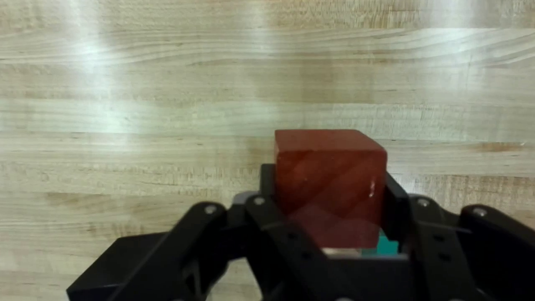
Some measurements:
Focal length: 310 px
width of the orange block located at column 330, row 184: 5 cm
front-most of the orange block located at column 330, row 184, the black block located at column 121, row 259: the orange block
